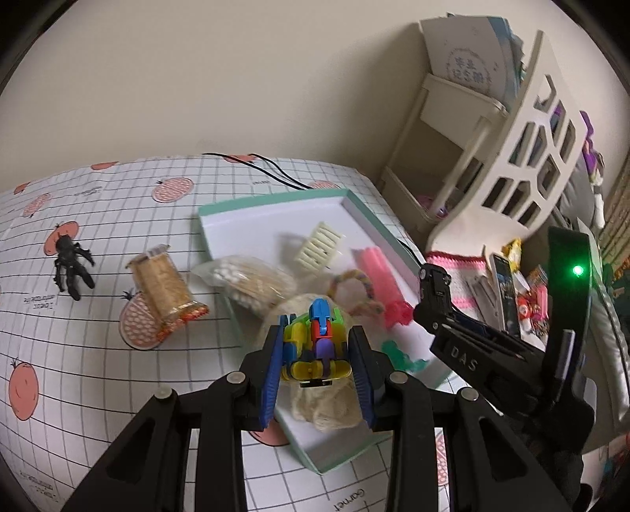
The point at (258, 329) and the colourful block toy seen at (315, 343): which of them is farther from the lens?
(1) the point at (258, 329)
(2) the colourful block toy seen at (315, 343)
1

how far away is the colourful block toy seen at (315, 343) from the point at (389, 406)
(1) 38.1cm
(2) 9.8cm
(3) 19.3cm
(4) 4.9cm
4

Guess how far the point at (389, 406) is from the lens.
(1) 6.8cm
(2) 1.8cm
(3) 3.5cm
1

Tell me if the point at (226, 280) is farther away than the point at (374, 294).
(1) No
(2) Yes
1

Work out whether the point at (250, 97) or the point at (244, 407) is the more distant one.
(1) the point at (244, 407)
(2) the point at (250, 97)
2

